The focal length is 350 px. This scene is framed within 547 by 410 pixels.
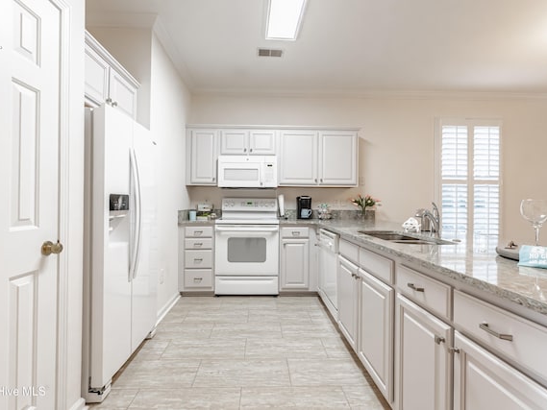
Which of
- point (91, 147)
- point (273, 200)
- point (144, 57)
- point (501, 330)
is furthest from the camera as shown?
point (273, 200)

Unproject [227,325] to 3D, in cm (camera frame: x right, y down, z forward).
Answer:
(-42, 110, 320)

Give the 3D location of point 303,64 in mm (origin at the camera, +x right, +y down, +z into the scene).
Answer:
(338, -1600, 4002)

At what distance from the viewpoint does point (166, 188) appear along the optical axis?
3.57 meters

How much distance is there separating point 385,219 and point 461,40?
241cm

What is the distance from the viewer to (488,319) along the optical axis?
1046 mm

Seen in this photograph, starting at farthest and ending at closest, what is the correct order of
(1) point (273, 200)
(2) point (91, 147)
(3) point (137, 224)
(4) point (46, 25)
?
(1) point (273, 200), (3) point (137, 224), (2) point (91, 147), (4) point (46, 25)

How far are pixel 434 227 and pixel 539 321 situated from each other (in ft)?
5.54

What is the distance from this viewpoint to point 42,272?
1508 millimetres

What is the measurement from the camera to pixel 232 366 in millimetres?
2394

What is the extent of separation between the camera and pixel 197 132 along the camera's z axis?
4.50 m

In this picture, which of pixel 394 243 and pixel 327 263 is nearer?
pixel 394 243

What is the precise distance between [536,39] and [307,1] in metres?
2.35

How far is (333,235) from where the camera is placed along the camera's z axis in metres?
3.25

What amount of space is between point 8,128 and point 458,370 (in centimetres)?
184

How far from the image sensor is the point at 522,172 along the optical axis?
5074 mm

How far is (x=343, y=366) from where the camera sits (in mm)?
2414

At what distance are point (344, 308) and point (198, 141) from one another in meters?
2.84

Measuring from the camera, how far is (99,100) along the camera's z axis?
2369mm

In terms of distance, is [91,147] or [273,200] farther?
[273,200]

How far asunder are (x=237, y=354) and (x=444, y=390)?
1.64 metres

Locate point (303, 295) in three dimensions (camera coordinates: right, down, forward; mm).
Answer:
(364, 1111, 4311)

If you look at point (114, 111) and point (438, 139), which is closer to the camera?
point (114, 111)
